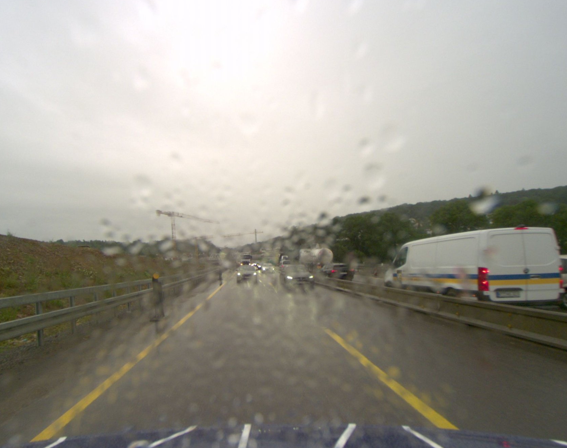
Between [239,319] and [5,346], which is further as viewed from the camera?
[239,319]

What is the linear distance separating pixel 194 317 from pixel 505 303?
836 cm

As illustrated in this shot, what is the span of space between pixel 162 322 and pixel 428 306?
25.5ft

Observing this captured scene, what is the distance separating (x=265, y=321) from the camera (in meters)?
8.80

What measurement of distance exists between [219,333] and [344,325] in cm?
339

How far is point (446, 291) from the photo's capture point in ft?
30.0

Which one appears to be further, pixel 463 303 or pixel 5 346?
pixel 463 303

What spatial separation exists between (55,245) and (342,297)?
70.2ft

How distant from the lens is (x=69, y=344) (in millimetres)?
6607

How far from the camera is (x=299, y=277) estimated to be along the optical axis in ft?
66.4

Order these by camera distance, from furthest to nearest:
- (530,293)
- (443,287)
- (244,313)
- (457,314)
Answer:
(244,313), (443,287), (457,314), (530,293)

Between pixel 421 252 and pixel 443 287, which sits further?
pixel 421 252

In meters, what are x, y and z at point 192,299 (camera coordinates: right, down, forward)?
(-4.78, 3.89, 15.19)

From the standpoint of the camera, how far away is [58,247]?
2168 cm

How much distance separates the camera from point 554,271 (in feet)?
23.5

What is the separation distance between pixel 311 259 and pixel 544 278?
127 feet

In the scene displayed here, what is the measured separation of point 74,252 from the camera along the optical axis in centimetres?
2281

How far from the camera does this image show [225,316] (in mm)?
10095

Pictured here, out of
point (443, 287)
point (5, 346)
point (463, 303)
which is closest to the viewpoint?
point (5, 346)

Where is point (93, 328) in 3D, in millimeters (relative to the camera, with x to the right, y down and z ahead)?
(-5765, 3120, 8392)

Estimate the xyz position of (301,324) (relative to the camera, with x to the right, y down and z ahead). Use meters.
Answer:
(0.48, 2.80, 8.44)

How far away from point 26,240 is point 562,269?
25.3m

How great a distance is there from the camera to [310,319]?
902 centimetres
